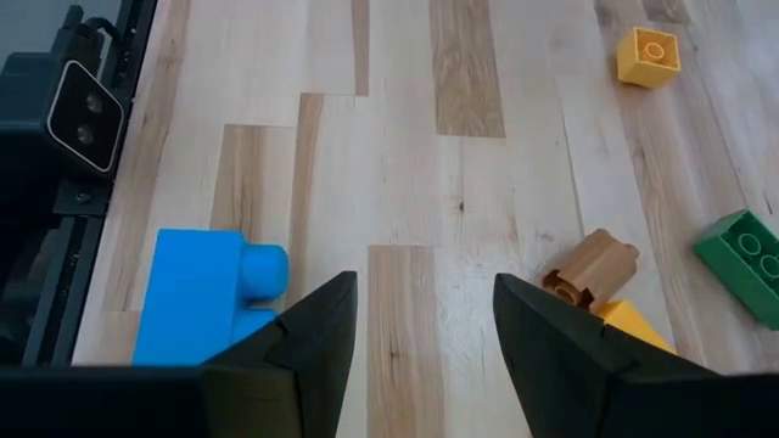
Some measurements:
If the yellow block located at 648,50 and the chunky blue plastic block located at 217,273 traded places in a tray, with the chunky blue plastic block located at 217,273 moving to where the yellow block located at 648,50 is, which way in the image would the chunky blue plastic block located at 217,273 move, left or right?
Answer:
Right
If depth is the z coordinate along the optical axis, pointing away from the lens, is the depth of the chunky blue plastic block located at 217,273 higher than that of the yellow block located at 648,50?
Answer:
No
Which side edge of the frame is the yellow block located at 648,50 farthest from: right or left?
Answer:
Left
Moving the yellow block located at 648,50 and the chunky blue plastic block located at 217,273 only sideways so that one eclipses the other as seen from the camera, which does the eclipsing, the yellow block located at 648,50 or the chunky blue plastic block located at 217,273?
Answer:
The chunky blue plastic block
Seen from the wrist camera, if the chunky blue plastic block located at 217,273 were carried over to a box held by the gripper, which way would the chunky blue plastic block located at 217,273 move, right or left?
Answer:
Right
